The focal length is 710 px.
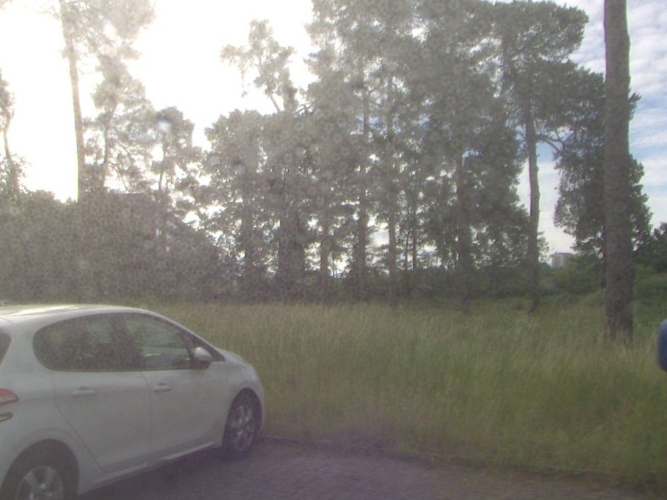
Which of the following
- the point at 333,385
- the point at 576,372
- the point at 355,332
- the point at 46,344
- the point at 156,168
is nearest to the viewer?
the point at 46,344

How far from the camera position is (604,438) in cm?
647

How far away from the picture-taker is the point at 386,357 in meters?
11.5

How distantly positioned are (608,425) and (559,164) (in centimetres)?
4327

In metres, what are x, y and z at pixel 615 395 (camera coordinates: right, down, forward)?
(3.02, 1.53, 8.05)

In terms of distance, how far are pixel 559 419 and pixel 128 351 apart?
4.82 m

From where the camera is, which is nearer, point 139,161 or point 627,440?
point 627,440

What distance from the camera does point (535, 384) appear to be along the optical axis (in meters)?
8.73

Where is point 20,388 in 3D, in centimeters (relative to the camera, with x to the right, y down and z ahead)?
(-194, 83, 419)

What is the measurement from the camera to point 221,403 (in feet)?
20.3

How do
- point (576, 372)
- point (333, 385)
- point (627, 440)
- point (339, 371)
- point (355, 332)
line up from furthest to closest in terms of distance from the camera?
1. point (355, 332)
2. point (339, 371)
3. point (333, 385)
4. point (576, 372)
5. point (627, 440)

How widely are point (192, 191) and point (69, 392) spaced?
5457 cm

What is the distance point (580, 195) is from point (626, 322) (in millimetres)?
31647

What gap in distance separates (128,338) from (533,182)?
141ft

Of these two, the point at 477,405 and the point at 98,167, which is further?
the point at 98,167

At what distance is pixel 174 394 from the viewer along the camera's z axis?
218 inches

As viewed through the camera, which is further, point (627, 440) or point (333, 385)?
point (333, 385)

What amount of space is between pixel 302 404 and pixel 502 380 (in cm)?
287

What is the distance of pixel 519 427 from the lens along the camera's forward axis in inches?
275

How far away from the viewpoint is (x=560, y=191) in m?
47.1

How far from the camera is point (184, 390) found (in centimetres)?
567

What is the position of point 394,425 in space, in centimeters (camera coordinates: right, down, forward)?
(60, 169, 716)

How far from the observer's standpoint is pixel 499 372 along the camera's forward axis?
1049 cm
